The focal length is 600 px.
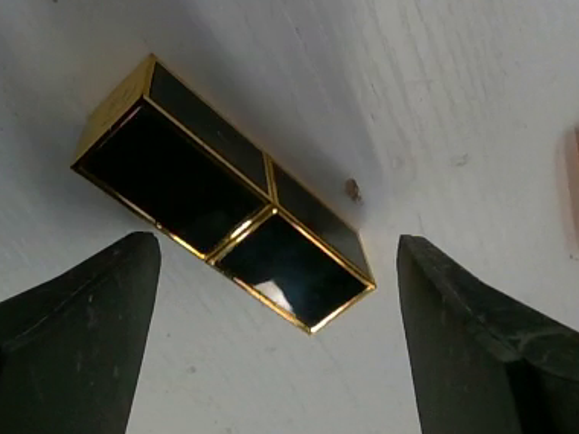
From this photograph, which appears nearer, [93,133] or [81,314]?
[81,314]

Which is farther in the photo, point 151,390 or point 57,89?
point 151,390

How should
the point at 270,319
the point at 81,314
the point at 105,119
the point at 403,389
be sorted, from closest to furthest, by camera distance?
the point at 81,314 → the point at 105,119 → the point at 270,319 → the point at 403,389

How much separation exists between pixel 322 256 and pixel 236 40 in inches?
2.10

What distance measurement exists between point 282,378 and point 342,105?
0.323 ft

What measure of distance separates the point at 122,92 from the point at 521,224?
0.12 m

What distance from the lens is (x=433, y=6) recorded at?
132 millimetres

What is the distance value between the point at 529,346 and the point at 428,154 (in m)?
0.08

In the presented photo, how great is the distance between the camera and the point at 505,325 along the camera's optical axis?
0.289ft

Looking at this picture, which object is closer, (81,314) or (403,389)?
(81,314)

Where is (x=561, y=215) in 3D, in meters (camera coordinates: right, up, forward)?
(0.079, 0.000, 0.173)

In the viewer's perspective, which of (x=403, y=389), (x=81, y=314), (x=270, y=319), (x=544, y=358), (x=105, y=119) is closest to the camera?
(x=544, y=358)

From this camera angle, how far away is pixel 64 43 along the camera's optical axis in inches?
5.05

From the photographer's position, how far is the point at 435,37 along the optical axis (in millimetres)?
137

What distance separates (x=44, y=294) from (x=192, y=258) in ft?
0.22

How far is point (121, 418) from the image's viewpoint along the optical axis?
0.12 meters

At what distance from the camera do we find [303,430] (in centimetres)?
21.7

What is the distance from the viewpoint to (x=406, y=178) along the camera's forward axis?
0.522 feet

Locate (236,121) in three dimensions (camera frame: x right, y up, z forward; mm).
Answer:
(-13, 23, 144)

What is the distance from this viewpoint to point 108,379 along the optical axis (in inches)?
4.56

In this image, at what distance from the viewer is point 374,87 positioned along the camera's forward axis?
14.3cm

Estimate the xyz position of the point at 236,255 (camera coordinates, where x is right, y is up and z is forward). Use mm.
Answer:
(-12, -9, 138)

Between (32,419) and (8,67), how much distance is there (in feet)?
0.26
